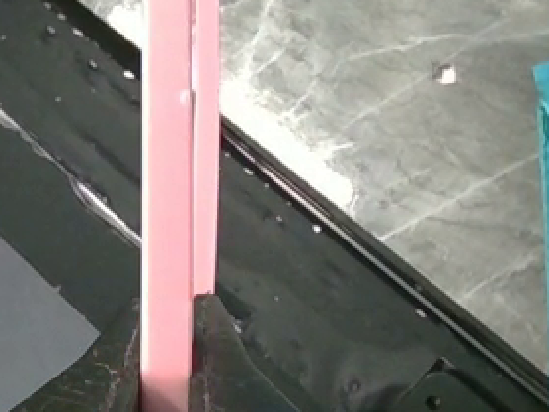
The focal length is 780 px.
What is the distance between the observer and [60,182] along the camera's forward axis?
39.5 cm

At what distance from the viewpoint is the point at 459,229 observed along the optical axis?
33.1 centimetres

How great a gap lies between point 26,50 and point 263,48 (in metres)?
0.134

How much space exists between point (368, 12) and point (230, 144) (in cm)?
8.6

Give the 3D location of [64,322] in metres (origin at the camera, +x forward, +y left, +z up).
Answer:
(0.400, 0.111, -0.061)

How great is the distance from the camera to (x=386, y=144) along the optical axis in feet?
1.116

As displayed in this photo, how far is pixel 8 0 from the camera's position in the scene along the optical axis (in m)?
0.406

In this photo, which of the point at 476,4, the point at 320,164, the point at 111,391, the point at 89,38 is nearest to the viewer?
the point at 111,391

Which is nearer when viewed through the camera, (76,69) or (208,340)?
(208,340)

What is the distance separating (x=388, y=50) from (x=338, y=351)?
0.134 m

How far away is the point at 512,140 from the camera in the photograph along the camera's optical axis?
32.2 cm

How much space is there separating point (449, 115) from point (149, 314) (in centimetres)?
24.9

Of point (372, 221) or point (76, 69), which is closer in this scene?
point (372, 221)

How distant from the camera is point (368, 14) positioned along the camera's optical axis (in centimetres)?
34.1

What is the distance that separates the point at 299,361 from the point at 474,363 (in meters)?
0.077

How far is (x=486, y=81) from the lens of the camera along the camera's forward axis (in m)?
0.325

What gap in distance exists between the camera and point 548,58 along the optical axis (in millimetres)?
316

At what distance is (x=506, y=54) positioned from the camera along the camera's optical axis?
322 mm

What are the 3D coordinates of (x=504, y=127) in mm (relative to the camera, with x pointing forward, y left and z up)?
(323, -92, 32)

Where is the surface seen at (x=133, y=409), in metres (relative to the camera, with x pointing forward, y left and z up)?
(0.088, 0.016, -0.023)

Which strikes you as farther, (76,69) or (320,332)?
(76,69)

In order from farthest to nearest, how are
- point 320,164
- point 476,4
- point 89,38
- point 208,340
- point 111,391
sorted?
point 89,38 > point 320,164 > point 476,4 > point 208,340 > point 111,391

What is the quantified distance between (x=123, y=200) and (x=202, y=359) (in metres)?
0.289
